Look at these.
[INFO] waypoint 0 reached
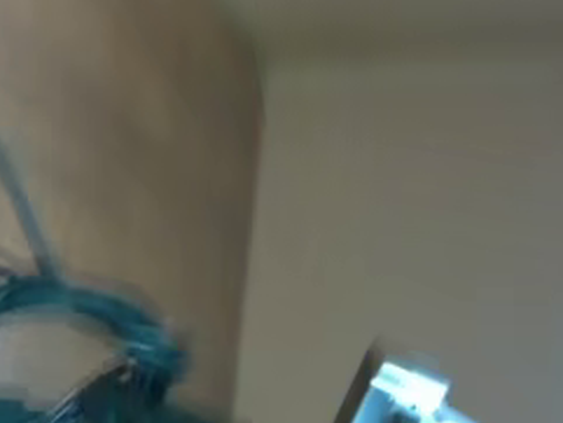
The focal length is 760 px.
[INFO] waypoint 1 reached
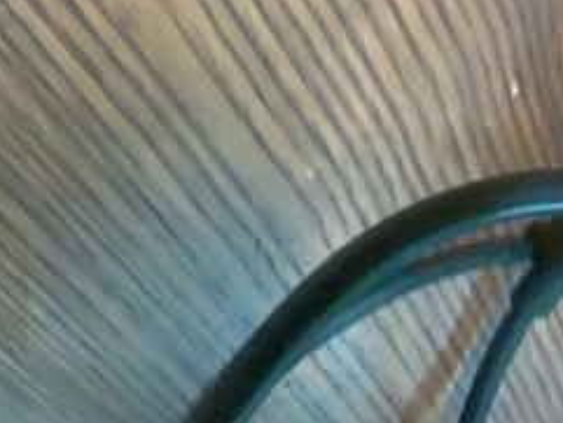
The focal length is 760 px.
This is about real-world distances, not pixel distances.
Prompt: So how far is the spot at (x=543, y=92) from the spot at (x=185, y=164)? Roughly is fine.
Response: Approximately 6 cm.

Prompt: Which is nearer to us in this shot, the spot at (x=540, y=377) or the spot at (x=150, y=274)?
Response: The spot at (x=150, y=274).

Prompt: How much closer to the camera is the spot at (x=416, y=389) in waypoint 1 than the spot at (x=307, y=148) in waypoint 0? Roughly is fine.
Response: 92 cm.

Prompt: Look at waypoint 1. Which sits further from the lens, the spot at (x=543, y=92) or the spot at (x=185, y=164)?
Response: The spot at (x=543, y=92).

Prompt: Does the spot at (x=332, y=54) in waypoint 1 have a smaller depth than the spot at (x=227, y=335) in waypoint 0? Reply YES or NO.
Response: YES.

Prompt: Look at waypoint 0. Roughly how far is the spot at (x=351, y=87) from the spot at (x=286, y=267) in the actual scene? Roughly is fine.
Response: Approximately 26 cm.

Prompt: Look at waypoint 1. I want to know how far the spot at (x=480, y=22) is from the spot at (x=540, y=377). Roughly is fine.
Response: Approximately 8 cm.

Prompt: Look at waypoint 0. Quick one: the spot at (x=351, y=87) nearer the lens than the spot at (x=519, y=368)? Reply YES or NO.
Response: NO.

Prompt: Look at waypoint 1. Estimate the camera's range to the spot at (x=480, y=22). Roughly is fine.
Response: Approximately 11 cm.

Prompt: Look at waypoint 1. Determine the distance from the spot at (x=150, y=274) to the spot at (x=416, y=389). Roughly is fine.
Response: Approximately 6 cm.

